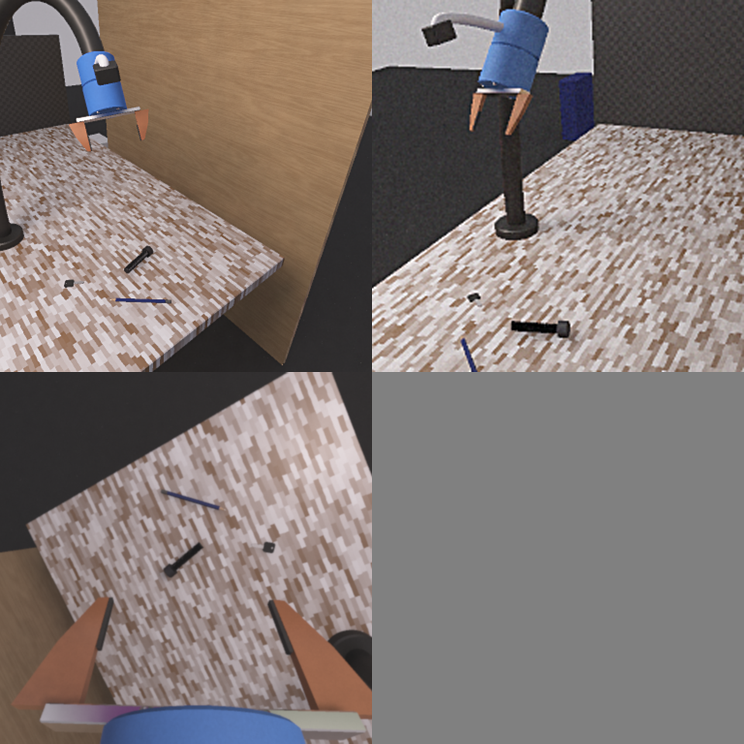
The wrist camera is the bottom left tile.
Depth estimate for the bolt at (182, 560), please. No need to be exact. 42cm
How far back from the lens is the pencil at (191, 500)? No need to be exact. 42cm
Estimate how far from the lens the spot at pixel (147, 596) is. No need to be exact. 46cm
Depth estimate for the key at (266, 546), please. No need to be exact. 42cm
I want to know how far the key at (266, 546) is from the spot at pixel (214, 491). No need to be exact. 14cm
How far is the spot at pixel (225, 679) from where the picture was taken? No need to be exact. 47cm
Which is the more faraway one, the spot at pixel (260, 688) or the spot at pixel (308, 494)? The spot at pixel (260, 688)
